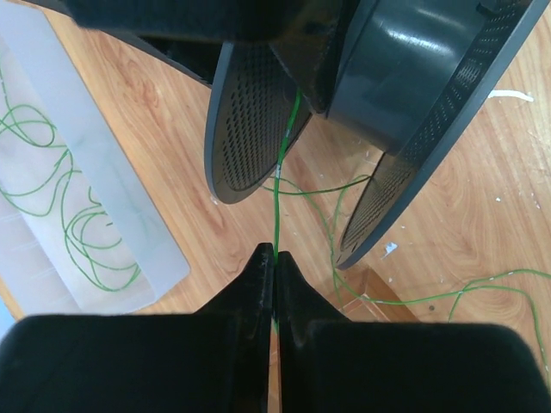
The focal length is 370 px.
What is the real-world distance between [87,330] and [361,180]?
27.7cm

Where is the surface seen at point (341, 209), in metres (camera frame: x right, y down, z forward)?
(0.054, 0.002, 0.308)

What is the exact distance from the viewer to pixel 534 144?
253 mm

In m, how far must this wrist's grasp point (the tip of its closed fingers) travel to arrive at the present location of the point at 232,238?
0.202

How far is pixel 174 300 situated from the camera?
389 mm

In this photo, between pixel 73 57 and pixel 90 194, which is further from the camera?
pixel 90 194

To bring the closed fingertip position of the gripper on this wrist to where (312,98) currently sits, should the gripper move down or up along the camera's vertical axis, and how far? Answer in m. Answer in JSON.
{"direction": "up", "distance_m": 0.056}

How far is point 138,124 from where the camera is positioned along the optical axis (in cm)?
34.6

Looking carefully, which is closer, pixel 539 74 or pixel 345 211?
pixel 539 74

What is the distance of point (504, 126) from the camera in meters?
0.256

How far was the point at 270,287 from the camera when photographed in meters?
0.103

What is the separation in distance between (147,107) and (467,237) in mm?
292

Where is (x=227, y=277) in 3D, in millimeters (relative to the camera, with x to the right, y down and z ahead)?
(-46, 69, 360)

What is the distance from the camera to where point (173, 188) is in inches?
13.87

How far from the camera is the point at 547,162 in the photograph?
0.253 meters

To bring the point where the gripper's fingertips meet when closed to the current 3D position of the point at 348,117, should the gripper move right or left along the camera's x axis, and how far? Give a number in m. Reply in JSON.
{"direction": "right", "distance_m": 0.028}

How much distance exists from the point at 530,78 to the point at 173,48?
244mm

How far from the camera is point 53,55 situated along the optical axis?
1.095 feet

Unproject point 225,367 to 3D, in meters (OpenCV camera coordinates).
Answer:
(-0.005, 0.015, 0.035)

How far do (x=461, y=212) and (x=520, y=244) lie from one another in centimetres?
4.8

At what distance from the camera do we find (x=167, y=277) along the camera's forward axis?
33.6 cm

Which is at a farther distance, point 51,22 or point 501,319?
point 51,22

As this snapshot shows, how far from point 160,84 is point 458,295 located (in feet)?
1.011

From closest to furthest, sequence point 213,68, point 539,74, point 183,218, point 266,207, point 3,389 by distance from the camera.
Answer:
point 3,389, point 213,68, point 539,74, point 266,207, point 183,218

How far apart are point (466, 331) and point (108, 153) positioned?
0.356 m

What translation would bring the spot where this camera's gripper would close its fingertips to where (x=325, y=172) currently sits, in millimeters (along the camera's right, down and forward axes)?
(40, -48, 154)

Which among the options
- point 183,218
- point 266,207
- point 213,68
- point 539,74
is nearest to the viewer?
point 213,68
